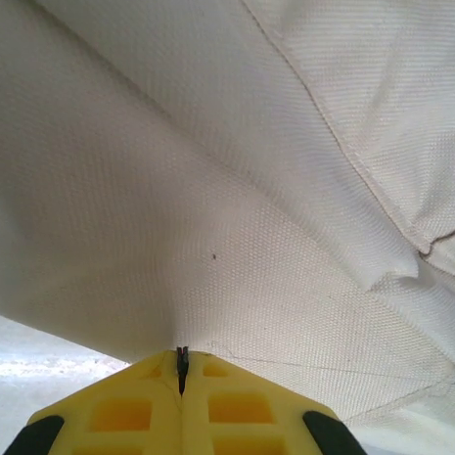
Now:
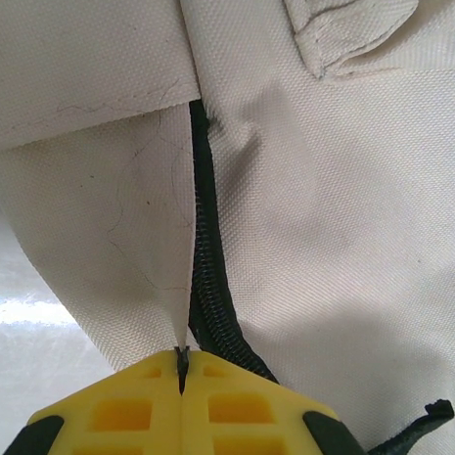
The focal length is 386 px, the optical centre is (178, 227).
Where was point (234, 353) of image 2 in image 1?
moved
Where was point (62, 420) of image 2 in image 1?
on the gripper
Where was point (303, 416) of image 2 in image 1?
on the gripper
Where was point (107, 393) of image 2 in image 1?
on the gripper
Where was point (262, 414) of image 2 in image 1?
on the gripper
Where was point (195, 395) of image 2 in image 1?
on the gripper
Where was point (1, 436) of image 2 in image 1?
out of view
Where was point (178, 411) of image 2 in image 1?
on the gripper
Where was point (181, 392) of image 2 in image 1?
on the gripper
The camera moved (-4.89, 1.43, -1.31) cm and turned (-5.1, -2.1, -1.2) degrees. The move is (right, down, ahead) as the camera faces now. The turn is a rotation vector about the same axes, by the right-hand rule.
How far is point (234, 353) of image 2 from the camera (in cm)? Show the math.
In image 1: it moved, so can't triangulate
Depth by eye: about 10.7 cm
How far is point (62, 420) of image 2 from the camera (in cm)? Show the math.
In image 1: it moves with the camera, so can't triangulate
Depth by eye: about 6.2 cm
